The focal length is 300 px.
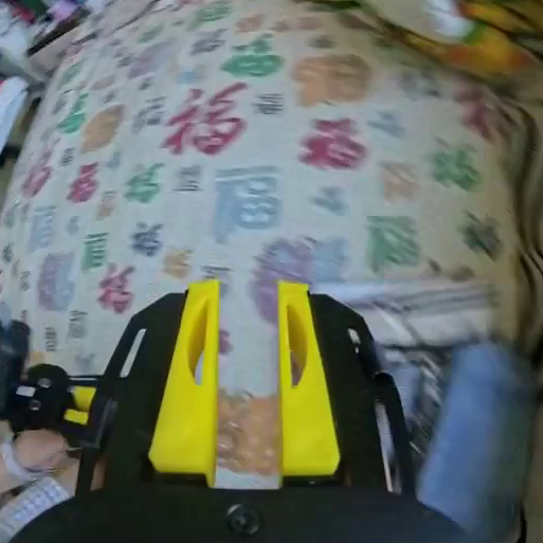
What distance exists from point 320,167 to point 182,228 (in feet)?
0.896

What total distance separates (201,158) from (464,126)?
20.19 inches

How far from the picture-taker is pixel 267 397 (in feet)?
1.447

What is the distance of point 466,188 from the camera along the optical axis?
439 mm

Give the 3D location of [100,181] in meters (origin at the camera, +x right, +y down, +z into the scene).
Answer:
(-0.415, -0.226, 0.638)

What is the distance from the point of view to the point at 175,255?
0.532 m

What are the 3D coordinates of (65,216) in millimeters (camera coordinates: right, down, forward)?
(-530, -150, 651)

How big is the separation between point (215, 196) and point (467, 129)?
49.3 centimetres

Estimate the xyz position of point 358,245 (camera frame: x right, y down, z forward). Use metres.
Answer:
(0.138, -0.043, 0.462)

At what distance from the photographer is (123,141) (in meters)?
0.643

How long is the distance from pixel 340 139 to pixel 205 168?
26.0cm

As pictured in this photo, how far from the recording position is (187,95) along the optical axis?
2.033 feet

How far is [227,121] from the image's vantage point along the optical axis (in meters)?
0.571

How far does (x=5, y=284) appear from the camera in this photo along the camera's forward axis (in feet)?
2.242

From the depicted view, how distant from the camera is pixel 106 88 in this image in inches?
29.01

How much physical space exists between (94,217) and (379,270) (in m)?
0.616

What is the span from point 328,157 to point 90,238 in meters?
0.541

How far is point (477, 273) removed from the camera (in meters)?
0.409
